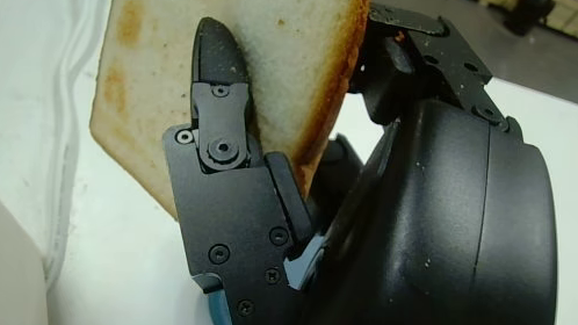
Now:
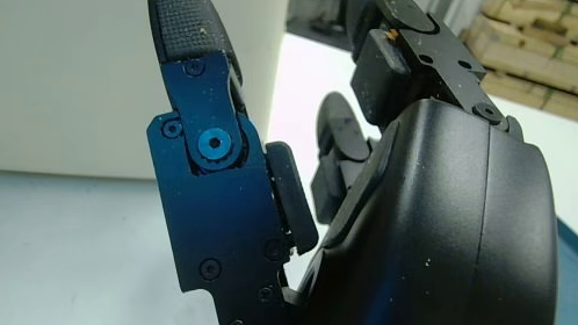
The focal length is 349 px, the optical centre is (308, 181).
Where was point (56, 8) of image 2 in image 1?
out of view
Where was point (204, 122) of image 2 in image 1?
moved
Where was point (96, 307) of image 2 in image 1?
out of view
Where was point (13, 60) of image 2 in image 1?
out of view
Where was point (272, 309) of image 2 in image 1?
on the gripper
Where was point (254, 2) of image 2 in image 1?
out of view
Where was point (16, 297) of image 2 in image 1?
out of view
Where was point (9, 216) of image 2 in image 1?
out of view
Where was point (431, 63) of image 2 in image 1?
on the gripper
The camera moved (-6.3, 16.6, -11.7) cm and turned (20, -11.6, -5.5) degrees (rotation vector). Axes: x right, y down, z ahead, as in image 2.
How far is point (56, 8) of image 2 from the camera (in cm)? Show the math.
Same point in image 1: out of view, so can't triangulate
Estimated depth: about 17.3 cm
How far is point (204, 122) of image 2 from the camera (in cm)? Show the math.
Same point in image 1: it moved, so can't triangulate
Estimated depth: about 7.0 cm
